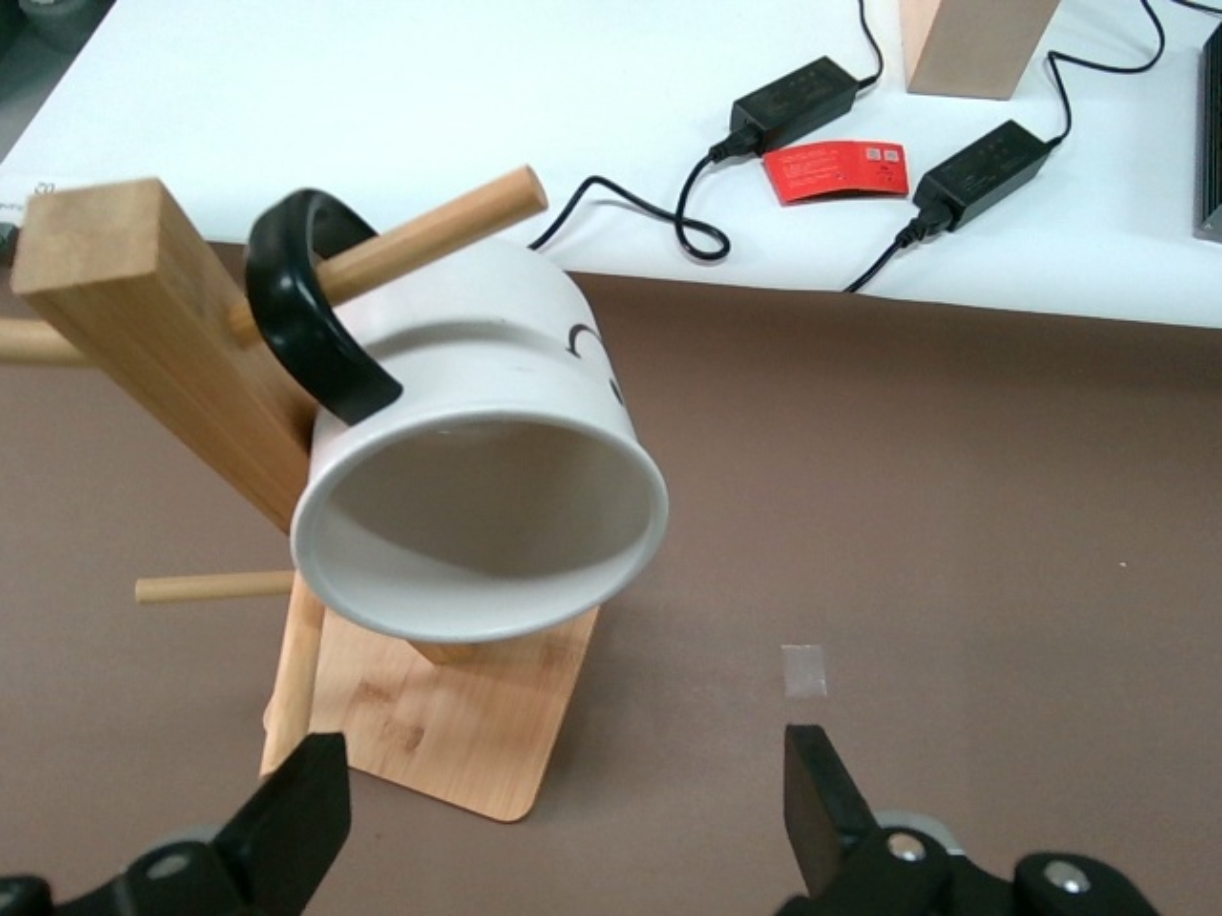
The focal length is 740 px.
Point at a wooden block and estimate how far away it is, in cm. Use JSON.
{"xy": [965, 46], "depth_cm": 62.2}
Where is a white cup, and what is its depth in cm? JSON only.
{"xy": [489, 506], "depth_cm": 24.4}
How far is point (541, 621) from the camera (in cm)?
22.1
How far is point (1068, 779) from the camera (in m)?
0.403
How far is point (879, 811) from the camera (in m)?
0.396
